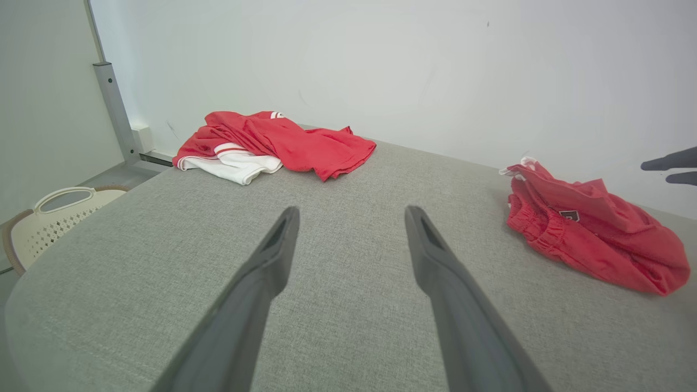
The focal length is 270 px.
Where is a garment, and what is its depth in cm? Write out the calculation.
Pixel: (328, 151)
Opposite edges: (192, 135), (371, 153)
Apparent span = sqrt((371 - 192)^2 + (153 - 135)^2) = 180 px
True span ≈ 27.8 cm
Depth = focal length * true span / apparent span = 270 * 27.8 / 180 = 41.7 cm
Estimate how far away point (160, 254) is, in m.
0.252
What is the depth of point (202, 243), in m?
0.263
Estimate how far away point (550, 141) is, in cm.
60.9
